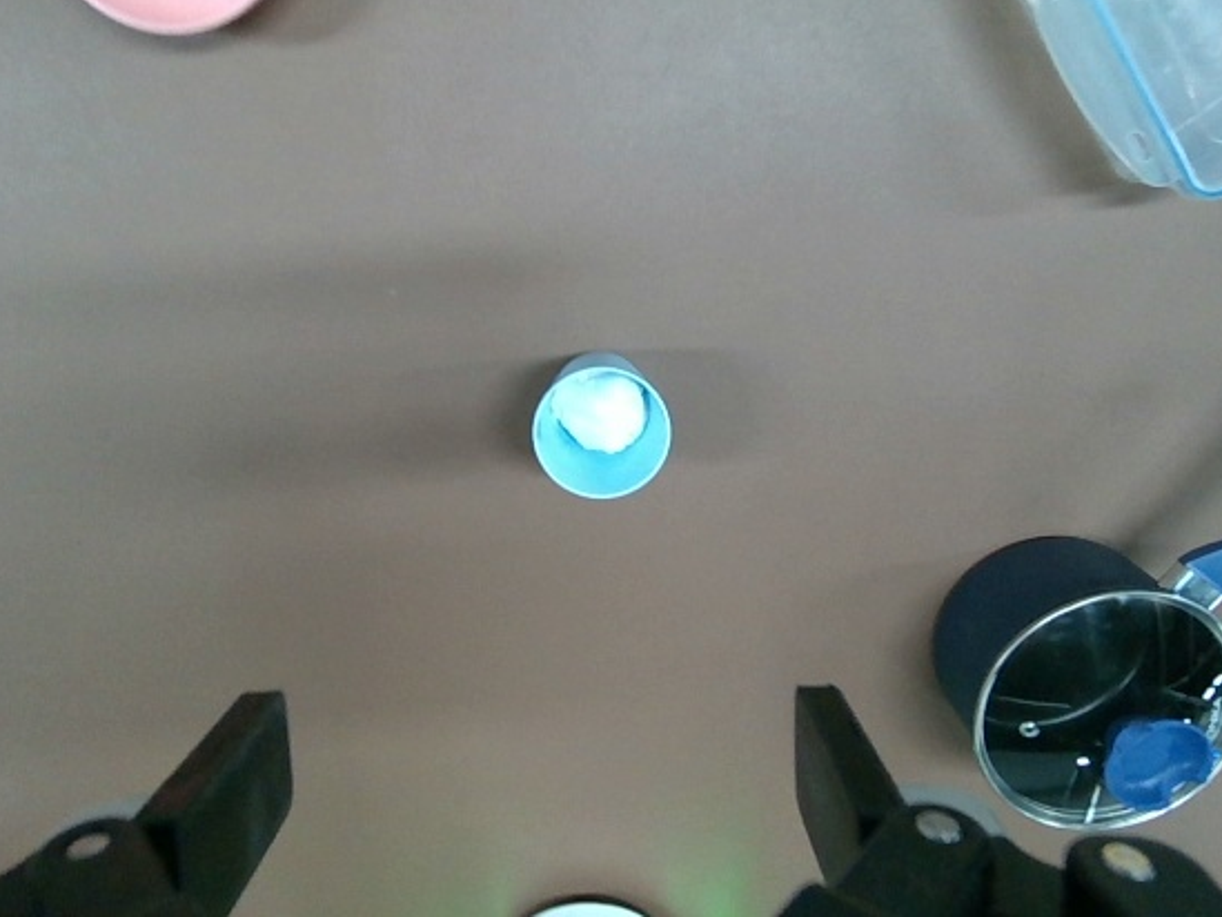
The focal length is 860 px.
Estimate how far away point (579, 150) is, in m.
0.517
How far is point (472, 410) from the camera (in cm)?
56.3
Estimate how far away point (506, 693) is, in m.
0.621
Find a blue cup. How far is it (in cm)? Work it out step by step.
Position in the image: (584, 470)
Edge pixels: (554, 384), (650, 480)
Apparent size = sqrt((650 - 554)^2 + (480 - 384)^2) = 136 px
Real size: about 8.3 cm
Depth = focal length * real size / apparent size = 860 * 8.3 / 136 = 52.5 cm
